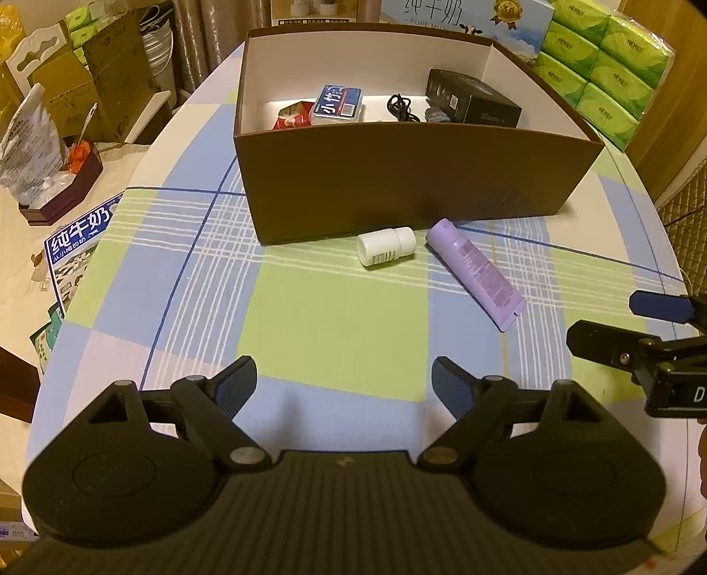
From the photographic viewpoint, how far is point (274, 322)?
0.25m

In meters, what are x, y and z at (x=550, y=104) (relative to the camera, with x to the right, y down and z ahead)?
(0.236, -0.203, 0.284)

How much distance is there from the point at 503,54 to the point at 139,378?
551mm

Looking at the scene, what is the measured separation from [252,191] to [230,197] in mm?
103

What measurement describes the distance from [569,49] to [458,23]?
0.833 ft

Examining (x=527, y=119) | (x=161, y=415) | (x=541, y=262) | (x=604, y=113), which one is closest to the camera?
(x=161, y=415)

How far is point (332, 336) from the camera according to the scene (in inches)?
9.74

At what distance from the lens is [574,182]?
0.903ft

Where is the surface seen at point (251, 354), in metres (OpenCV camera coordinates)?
(-0.070, 0.055, 0.236)

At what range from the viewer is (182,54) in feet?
3.63

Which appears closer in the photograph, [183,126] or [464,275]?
[464,275]

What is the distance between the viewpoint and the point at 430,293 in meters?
0.27

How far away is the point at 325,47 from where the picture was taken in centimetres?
33.3

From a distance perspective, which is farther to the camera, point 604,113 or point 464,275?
point 604,113

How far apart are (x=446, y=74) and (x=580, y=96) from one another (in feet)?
1.13

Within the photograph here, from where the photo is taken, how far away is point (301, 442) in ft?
0.68

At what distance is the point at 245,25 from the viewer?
1.09 meters

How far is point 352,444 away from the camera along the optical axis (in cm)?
20.7

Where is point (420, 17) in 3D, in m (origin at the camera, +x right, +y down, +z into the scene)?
(0.119, -0.419, 0.389)

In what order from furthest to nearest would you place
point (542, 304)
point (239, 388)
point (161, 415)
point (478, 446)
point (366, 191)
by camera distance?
point (542, 304) > point (366, 191) > point (239, 388) > point (161, 415) > point (478, 446)

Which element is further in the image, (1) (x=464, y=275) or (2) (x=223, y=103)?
(2) (x=223, y=103)

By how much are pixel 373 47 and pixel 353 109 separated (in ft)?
0.34

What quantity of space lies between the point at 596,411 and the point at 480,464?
0.04 metres
